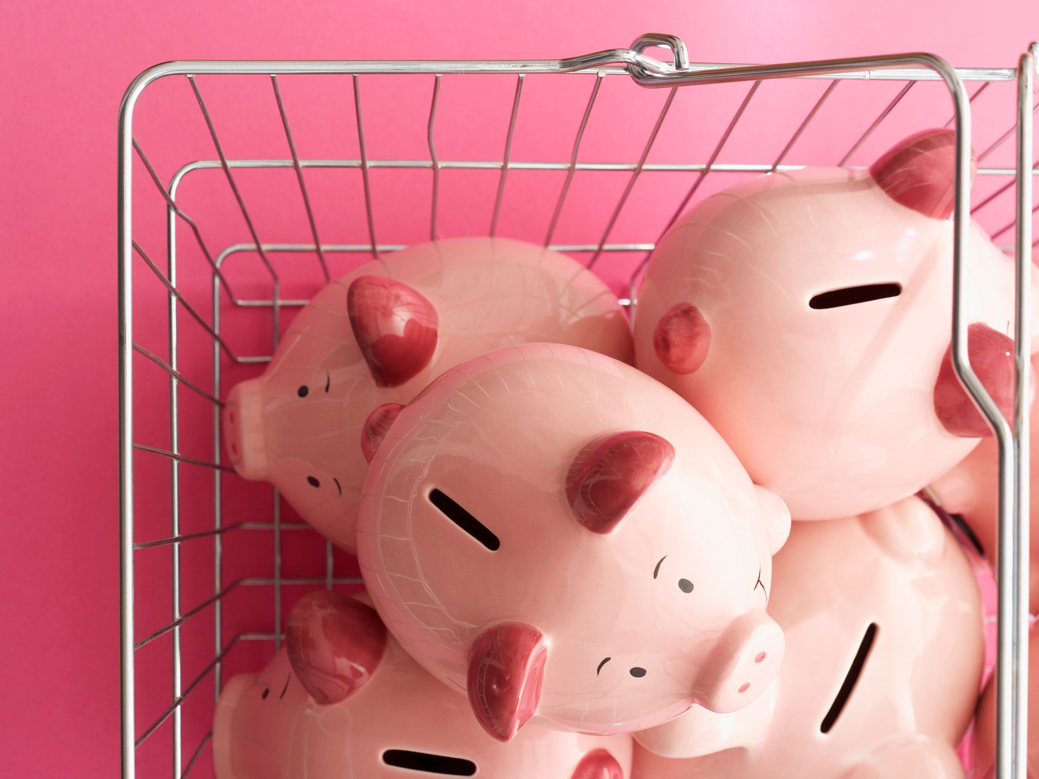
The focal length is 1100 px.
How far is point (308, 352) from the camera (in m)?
0.362
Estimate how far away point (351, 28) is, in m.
0.471
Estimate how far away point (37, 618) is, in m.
0.454
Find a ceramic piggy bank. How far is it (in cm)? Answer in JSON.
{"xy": [571, 543], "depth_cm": 28.1}
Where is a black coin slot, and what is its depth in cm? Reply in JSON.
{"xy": [850, 678], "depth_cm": 34.9}
